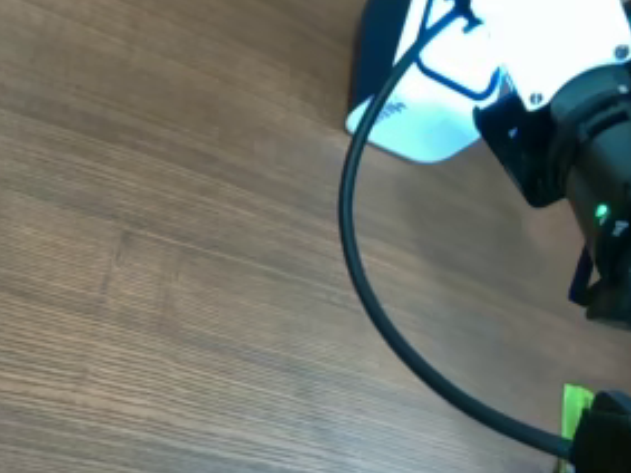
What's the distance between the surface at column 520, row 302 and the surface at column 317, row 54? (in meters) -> 0.238 m.
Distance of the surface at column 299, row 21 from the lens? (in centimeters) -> 49.8 cm.
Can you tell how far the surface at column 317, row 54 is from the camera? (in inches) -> 19.7 in.
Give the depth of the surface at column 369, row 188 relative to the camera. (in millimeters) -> 501 mm.
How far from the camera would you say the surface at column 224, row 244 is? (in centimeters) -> 42.1 cm.
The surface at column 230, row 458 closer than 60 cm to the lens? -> Yep.
